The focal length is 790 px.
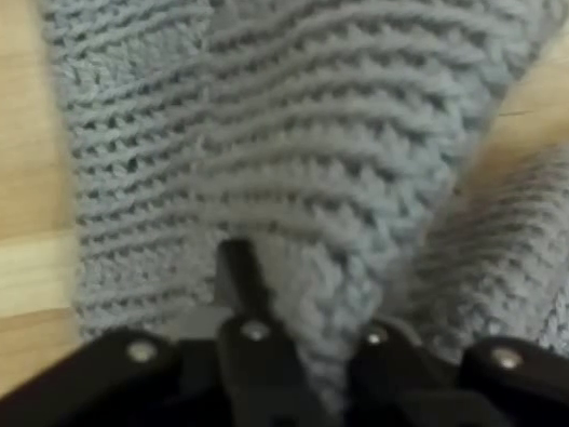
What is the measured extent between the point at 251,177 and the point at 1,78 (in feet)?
0.364

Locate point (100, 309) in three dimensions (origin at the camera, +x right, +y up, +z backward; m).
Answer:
(-0.058, -0.031, -0.246)

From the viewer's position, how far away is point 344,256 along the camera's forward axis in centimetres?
14.1

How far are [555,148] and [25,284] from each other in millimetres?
166

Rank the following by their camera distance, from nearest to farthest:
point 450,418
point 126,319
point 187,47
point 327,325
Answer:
point 450,418
point 327,325
point 187,47
point 126,319

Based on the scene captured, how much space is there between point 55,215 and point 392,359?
0.156m

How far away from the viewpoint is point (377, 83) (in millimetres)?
150

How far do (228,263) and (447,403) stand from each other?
0.060 m

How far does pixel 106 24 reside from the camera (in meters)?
0.221

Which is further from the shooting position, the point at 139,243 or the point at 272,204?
the point at 139,243

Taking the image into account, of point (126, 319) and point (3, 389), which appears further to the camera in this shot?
point (3, 389)

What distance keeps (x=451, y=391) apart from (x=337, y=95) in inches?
2.55

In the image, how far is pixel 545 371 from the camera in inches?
4.94

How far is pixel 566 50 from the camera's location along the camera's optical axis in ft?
0.864

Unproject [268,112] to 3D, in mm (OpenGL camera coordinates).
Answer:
(-4, 22, -172)

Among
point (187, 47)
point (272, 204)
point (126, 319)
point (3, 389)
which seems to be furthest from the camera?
point (3, 389)

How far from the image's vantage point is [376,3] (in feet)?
0.511

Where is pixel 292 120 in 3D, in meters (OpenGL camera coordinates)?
(0.001, 0.019, -0.162)

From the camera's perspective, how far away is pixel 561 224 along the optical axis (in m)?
0.212

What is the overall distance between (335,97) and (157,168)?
8.5cm

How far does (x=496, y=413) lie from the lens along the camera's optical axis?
107mm

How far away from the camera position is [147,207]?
23.1 centimetres

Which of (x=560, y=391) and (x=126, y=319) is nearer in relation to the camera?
(x=560, y=391)
